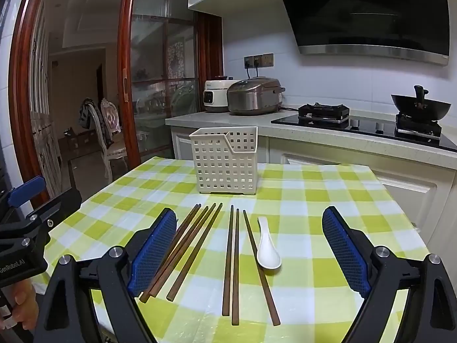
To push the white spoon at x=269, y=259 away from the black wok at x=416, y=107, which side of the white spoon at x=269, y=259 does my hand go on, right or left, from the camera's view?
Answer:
right
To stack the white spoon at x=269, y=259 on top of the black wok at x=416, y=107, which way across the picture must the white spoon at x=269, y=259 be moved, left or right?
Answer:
right
